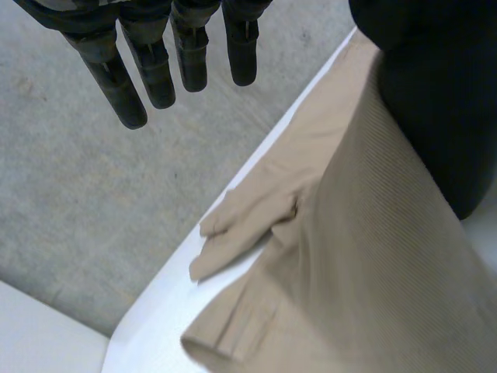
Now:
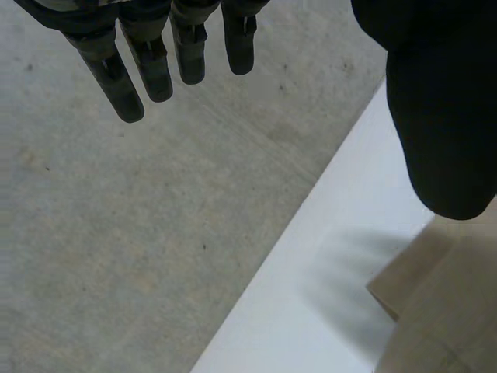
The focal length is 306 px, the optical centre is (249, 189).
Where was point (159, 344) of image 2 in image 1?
[136, 248]
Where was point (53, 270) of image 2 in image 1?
[51, 184]
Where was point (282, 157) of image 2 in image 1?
[244, 108]
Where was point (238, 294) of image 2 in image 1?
[201, 214]
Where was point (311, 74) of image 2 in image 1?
[274, 39]
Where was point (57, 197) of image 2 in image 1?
[54, 125]
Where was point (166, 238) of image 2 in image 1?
[145, 166]
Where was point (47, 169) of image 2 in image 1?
[45, 99]
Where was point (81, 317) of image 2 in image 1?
[74, 223]
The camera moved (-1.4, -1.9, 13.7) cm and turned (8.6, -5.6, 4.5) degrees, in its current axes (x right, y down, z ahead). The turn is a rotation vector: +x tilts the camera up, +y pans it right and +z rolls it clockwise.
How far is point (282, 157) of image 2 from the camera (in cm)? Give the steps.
In image 1: (244, 108)
Lens distortion: small
With the camera's turn undone = (244, 108) rotated by (-8.6, 5.6, -4.5) degrees = (269, 155)
Shift in x = 269 - 282 = -13 px
Pixels from centre = 269 - 249 = 20 px
Depth = (focal length × move right - pixels from centre × move ahead) / shift = (306 × (-1.4) - 20 × 13.7) / (-13) = (-428.4 - 274) / (-13) = -702.4 / (-13) = 54.0 cm
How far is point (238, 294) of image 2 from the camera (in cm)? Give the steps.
In image 1: (201, 214)
Lens distortion: small
With the camera's turn undone = (201, 214) rotated by (-8.6, 5.6, -4.5) degrees = (234, 263)
Shift in y = 263 - 294 = -31 px
Pixels from centre = 263 - 189 = 74 px
Depth = (focal length × move down - pixels from centre × move ahead) / shift = (306 × (-1.9) - 74 × 13.7) / (-31) = (-581.4 - 1013.8) / (-31) = -1595.2 / (-31) = 51.5 cm
